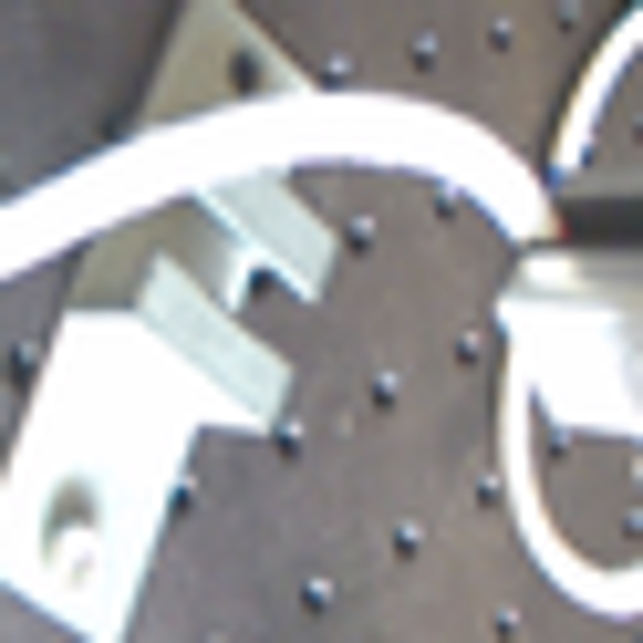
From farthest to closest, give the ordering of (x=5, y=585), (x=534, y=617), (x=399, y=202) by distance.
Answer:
(x=534, y=617), (x=399, y=202), (x=5, y=585)

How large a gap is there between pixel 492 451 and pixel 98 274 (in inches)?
3.72

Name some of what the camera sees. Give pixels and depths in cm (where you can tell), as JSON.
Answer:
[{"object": "cable", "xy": [295, 150]}, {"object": "fixture", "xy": [150, 399], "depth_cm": 17.7}]

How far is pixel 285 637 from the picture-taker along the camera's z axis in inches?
7.71

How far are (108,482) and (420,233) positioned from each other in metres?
0.08

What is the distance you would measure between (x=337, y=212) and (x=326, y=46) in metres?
0.02

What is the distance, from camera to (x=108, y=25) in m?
0.18

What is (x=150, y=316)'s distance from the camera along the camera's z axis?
0.496 feet

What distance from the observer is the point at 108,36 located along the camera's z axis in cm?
17.6

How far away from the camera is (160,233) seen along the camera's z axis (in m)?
0.18

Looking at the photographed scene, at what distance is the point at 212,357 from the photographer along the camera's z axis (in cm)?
15.8

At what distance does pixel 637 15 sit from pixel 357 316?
10.0 centimetres

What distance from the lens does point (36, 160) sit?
0.17 m

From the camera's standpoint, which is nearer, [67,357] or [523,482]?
[67,357]

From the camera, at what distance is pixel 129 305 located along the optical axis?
0.499 ft

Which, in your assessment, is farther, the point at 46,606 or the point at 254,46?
the point at 254,46

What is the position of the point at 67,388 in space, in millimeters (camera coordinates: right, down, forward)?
(-39, 8, 168)

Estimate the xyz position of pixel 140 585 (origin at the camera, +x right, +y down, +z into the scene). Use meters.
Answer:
(-0.030, 0.033, 0.178)
